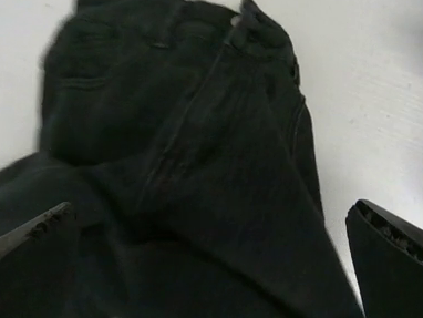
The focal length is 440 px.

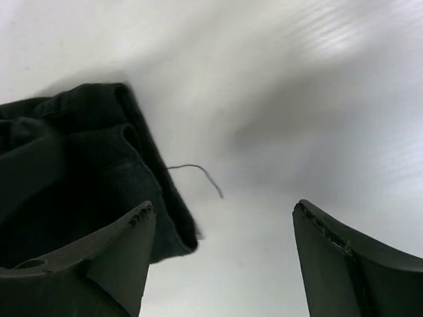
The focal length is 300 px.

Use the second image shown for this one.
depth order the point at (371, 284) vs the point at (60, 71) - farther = the point at (60, 71)
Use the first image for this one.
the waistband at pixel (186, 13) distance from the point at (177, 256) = 19.4 cm
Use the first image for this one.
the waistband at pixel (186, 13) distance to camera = 34.3 cm
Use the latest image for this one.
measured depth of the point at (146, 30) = 23.0 cm
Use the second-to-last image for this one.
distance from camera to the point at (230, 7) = 36.7 cm
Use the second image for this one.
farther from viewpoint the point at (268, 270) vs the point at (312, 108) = the point at (268, 270)
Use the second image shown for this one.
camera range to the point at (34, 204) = 22.8 cm
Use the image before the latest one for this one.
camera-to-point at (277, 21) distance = 35.8 cm
